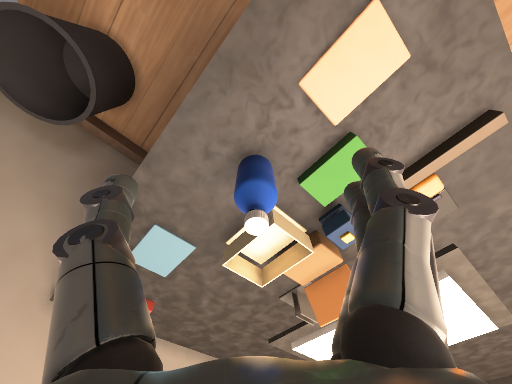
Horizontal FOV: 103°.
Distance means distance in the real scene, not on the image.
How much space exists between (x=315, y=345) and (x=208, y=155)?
0.773m

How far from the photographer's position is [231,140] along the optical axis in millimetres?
374

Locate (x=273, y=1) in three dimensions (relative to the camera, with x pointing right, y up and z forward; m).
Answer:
(0.024, 0.259, 0.276)

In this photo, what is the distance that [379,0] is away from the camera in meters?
0.271

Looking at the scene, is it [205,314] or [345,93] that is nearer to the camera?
[345,93]

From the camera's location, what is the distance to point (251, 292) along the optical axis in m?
0.618

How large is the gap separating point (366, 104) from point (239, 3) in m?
1.006

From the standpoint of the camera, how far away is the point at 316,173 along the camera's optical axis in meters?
0.381

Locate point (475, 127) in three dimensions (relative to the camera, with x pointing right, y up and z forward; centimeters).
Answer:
(38.0, 11.2, 35.1)

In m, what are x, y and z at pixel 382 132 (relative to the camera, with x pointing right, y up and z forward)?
(0.231, 0.109, 0.371)

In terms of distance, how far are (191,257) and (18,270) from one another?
568 millimetres

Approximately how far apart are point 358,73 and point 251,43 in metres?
0.169

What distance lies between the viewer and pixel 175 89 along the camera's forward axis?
3.770 ft

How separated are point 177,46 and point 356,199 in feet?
4.219

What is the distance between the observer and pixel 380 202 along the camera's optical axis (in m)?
0.073

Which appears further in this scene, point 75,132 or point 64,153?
point 75,132

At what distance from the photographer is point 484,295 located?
61.7 cm

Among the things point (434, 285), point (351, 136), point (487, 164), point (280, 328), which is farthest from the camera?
point (280, 328)

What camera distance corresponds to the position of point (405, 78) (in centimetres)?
32.6

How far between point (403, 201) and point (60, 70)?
156.8 centimetres

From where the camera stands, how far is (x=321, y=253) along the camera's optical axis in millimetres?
461

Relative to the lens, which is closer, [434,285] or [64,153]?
[434,285]

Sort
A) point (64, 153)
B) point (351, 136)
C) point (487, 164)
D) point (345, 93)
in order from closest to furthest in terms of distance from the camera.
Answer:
1. point (345, 93)
2. point (351, 136)
3. point (487, 164)
4. point (64, 153)
